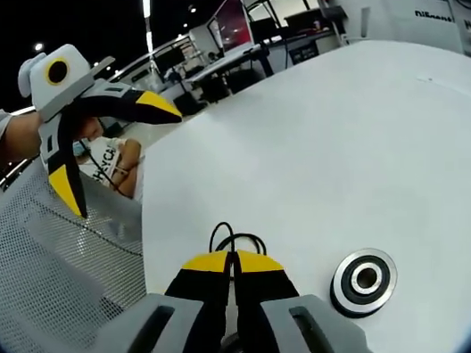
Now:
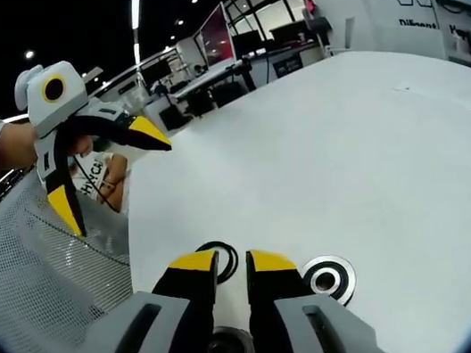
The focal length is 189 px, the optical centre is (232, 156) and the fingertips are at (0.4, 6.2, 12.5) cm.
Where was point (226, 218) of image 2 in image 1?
[243, 205]
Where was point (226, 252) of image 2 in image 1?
[250, 243]
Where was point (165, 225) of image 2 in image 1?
[181, 212]
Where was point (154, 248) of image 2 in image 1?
[169, 237]
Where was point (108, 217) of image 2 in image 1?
[120, 203]
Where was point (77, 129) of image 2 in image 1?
[83, 112]
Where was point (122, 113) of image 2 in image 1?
[129, 90]
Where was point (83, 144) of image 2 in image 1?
[91, 128]
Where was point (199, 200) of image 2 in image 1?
[217, 185]
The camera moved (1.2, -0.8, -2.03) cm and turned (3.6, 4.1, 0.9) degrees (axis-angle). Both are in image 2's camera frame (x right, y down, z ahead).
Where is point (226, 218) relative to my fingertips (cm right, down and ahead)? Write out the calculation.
In image 1: (243, 205)
Lens distortion: small
With the camera's turn undone = (243, 205) rotated by (-3.6, -4.1, -0.9) degrees = (230, 218)
Disparity in x = 230 − 226 = 4 px, too small to triangulate
Depth ≈ 20.0 cm
Right of the camera ≈ -0.7 cm
Down from the camera ≈ 6.9 cm
From the fingertips = (right, down, depth) − fingertips = (-0.7, 6.9, 20.0) − (0.4, 6.2, 12.5) = (-1.1, 0.7, 7.5) cm
Between the fingers? no
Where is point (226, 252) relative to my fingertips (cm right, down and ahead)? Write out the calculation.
In image 1: (250, 243)
Lens distortion: too large to triangulate
Depth ≈ 16.3 cm
Right of the camera ≈ -0.6 cm
Down from the camera ≈ 9.1 cm
From the fingertips = (right, down, depth) − fingertips = (-0.6, 9.1, 16.3) − (0.4, 6.2, 12.5) = (-1.0, 2.9, 3.8) cm
Between the fingers? no
